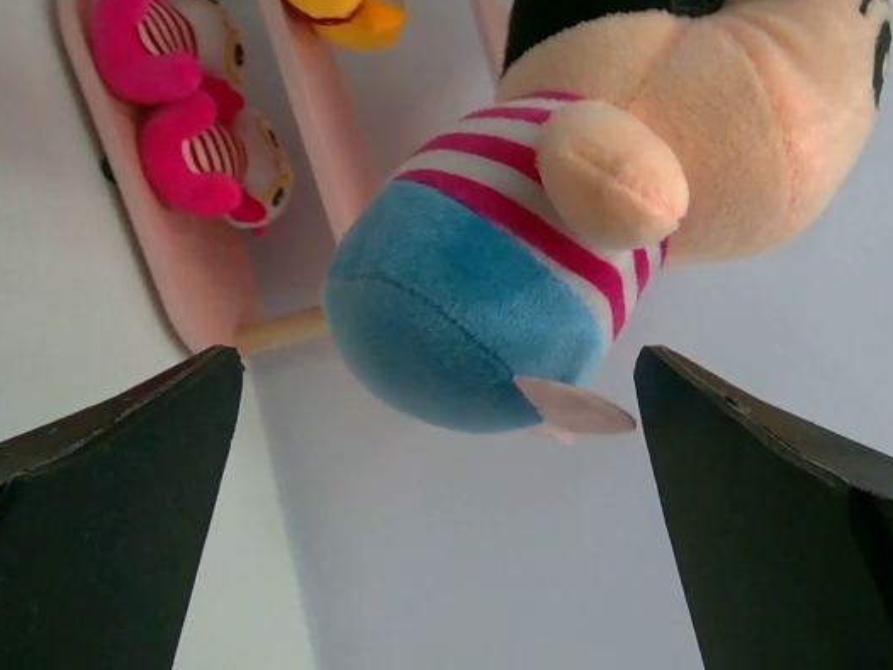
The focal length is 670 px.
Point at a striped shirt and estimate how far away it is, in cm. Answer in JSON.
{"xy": [481, 165], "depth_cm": 13.9}
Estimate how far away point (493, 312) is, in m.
0.133
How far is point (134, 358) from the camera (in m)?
0.537
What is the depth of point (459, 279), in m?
0.133
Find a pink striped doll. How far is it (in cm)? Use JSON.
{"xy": [681, 114], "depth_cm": 14.3}
